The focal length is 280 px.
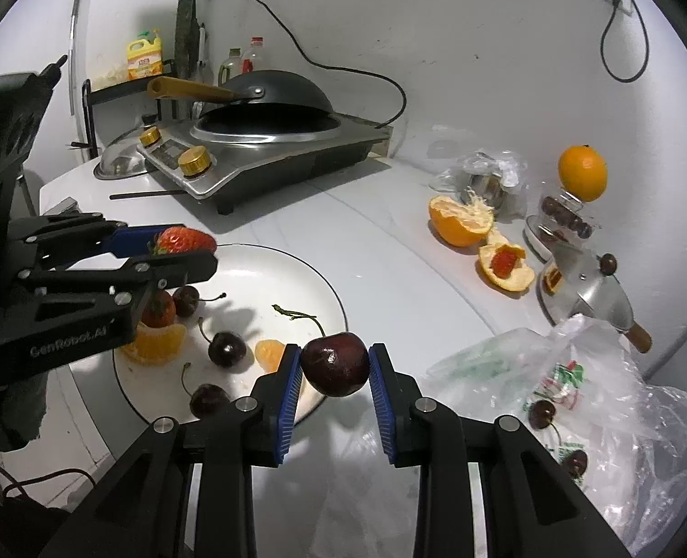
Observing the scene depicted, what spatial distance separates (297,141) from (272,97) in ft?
0.49

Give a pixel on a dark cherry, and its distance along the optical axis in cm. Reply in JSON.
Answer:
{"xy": [335, 365], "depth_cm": 10.6}

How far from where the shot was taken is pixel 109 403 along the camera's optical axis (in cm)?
14.3

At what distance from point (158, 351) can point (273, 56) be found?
2.692 ft

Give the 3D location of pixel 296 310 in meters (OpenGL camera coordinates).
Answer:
(-0.040, -0.027, -0.232)

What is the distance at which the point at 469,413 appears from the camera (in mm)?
150

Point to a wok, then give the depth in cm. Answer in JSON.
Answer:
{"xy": [289, 90], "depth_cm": 43.0}

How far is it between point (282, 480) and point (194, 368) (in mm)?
102

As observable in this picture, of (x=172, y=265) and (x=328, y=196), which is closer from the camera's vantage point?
(x=172, y=265)

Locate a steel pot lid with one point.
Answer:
(593,293)

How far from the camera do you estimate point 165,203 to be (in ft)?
1.15

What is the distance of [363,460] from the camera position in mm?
160

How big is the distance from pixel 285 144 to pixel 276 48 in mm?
541

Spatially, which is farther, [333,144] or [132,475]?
[333,144]

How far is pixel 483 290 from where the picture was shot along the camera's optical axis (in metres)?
0.31

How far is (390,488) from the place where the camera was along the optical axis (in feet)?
0.48

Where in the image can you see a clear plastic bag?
(579, 389)

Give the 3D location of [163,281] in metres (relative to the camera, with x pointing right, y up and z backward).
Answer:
(-0.084, -0.002, -0.112)

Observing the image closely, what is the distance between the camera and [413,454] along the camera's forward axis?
64 millimetres

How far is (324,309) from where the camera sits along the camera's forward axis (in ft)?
0.72
